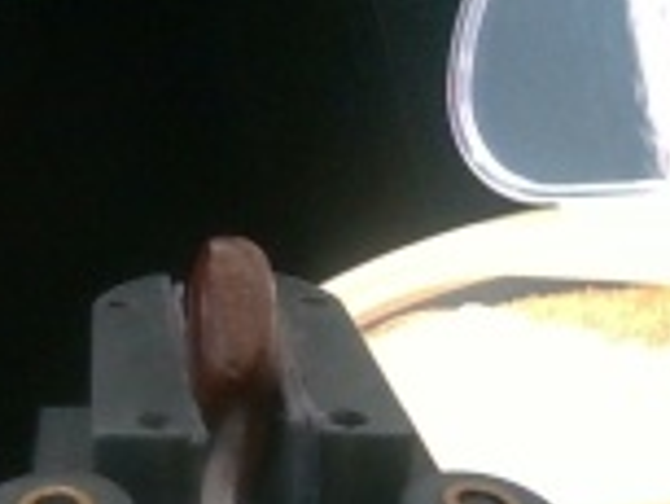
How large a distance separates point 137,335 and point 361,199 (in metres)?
1.614

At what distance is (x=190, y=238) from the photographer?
149.8cm

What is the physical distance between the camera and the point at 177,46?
144.0cm

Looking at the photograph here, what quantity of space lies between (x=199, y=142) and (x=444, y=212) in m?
0.454

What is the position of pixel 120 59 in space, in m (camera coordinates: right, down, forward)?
(-0.315, -0.284, 1.383)

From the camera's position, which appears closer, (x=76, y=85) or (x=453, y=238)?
(x=453, y=238)

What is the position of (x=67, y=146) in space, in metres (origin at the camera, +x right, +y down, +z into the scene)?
(-0.386, -0.154, 1.348)

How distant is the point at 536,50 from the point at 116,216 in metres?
1.122

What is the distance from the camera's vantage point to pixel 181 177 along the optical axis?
4.840 feet

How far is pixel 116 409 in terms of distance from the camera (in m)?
0.079

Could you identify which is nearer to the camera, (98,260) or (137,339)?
(137,339)

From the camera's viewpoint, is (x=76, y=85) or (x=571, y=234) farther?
(x=76, y=85)

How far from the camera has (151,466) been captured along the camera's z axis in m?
0.076

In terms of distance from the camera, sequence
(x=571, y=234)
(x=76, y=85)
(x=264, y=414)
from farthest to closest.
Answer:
(x=76, y=85), (x=571, y=234), (x=264, y=414)

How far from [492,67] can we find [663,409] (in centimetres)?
15.1

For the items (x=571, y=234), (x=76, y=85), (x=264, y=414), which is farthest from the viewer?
(x=76, y=85)

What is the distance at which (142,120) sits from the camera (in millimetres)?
1421

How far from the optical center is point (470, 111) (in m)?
0.379

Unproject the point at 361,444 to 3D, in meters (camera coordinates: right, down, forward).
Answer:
(0.002, 0.016, 0.079)

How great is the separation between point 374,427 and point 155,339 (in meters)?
0.026

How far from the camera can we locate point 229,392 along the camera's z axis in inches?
3.58

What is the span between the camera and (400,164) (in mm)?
1699

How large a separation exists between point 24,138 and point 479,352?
3.658 ft
